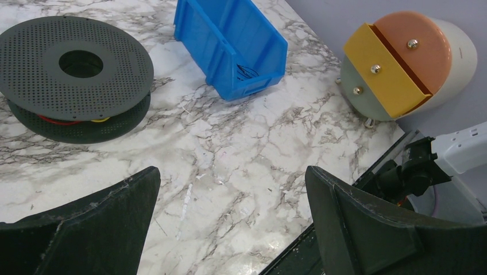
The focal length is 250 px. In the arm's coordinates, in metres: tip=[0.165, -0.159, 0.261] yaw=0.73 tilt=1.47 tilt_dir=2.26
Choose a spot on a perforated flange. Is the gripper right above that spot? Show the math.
Perforated flange: pixel (76, 69)
Going straight down, the gripper lands at: (172, 247)
Error right in the picture ≈ -0.186 m
Error up in the picture ≈ 0.233 m
Picture right, in the arm's axes = (cos(yaw), sin(yaw)) = (cos(0.73), sin(0.73)) = (0.745, 0.667)
Picture up, in the arm's axes = (-sin(yaw), cos(yaw)) = (-0.667, 0.745)
Move = error right * picture right + error up * picture up = -0.186 * (0.745, 0.667) + 0.233 * (-0.667, 0.745) = (-0.294, 0.050) m
Goal = tip + move = (0.165, -0.159) + (-0.294, 0.050) = (-0.129, -0.109) m
Distance to move = sqrt((-0.294)^2 + 0.050^2) = 0.298 m
Lined up (within 0.02 m)? 0.298 >= 0.02, so no
